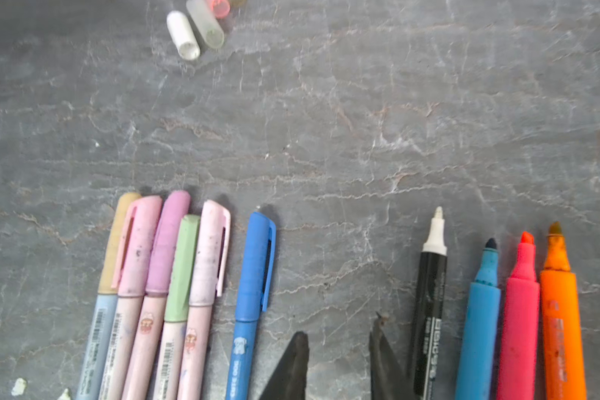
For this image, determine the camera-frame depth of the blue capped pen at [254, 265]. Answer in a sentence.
The blue capped pen at [254, 265] sits about 0.150m away.
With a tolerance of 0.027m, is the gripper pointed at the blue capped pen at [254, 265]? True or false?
false
